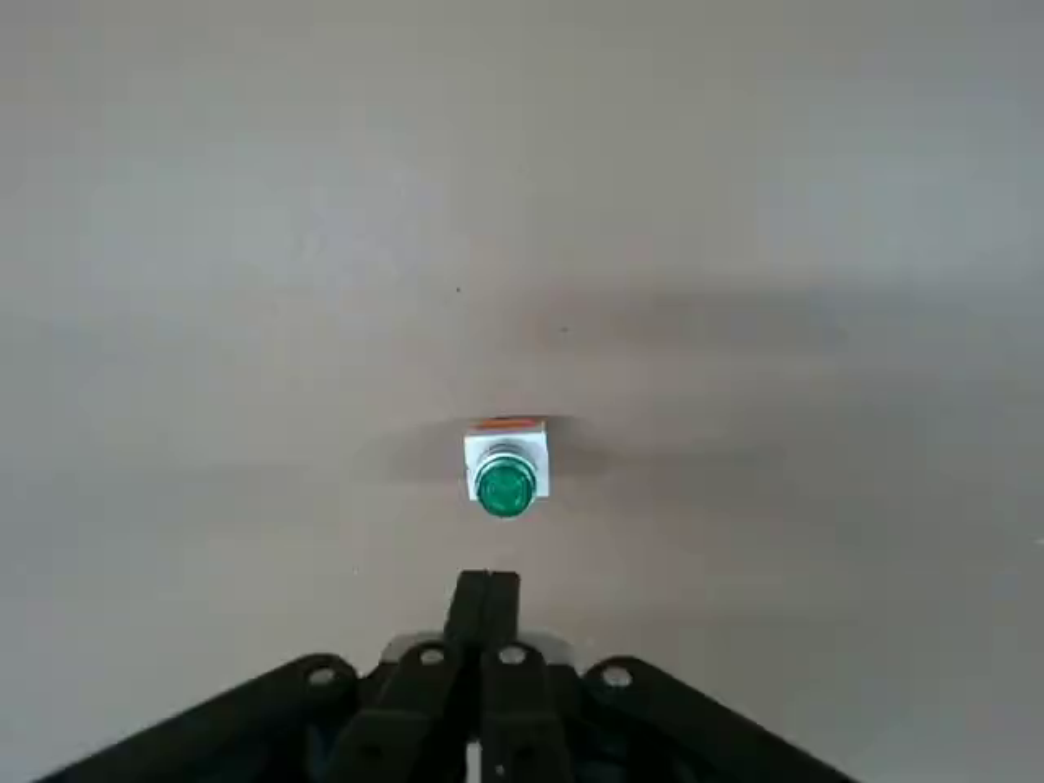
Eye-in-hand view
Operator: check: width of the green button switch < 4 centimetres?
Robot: Yes.
